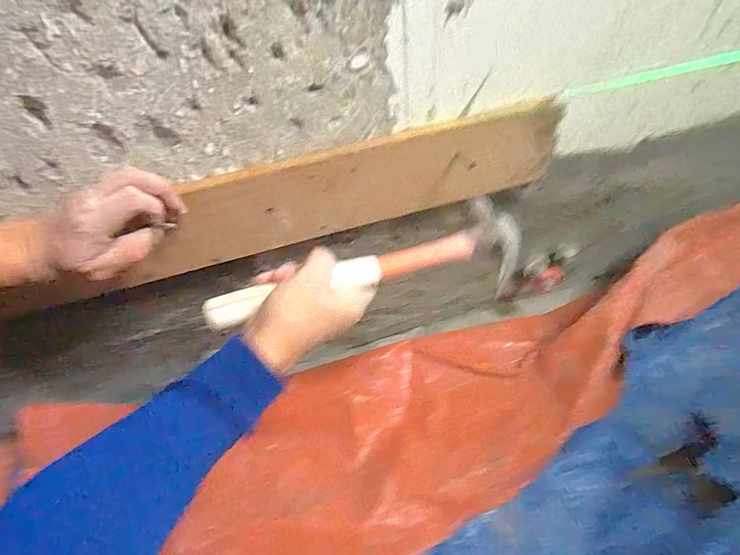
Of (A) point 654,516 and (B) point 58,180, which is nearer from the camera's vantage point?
(B) point 58,180

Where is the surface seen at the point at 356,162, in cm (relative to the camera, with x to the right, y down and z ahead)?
(-1.5, -12.6, 43.4)

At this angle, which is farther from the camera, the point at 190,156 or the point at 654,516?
the point at 654,516

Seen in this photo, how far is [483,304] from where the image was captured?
28.36 inches

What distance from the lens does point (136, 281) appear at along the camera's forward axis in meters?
0.456

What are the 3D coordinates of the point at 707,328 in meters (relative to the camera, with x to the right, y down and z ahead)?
(0.509, 0.076, 0.600)

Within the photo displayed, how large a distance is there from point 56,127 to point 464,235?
383 millimetres

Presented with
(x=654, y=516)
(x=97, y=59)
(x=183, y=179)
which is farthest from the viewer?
(x=654, y=516)

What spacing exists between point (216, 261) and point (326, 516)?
1.118 feet

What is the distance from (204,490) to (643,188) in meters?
0.770

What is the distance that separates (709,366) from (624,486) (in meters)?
0.219

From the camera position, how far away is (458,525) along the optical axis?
494 millimetres

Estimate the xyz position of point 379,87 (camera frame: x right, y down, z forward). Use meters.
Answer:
(0.010, -0.194, 0.405)

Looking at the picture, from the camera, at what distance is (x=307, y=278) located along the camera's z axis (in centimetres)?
34.1

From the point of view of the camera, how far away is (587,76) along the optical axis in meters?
0.457

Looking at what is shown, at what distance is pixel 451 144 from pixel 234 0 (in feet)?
0.820

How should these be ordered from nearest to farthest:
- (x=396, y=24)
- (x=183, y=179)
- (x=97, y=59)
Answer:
(x=97, y=59), (x=396, y=24), (x=183, y=179)

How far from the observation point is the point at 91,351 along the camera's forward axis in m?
0.515

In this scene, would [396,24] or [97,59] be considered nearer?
[97,59]

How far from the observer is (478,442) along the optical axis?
55.0 centimetres

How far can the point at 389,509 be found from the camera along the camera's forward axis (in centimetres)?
49.5

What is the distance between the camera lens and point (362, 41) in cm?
37.1

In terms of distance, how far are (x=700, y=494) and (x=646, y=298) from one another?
265 millimetres
